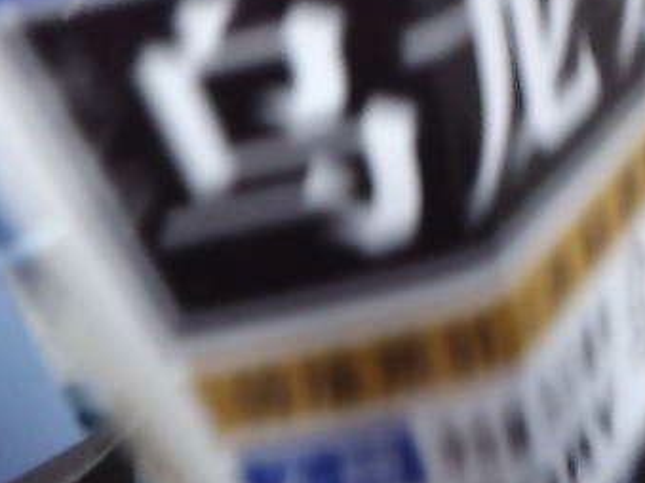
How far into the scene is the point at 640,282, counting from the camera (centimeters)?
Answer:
8.2
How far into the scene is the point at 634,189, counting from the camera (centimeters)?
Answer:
8.5
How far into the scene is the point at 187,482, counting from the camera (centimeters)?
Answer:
7.5
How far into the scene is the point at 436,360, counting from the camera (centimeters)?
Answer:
6.5
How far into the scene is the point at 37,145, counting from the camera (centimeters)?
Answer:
5.7
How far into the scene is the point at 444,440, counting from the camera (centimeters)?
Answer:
6.9
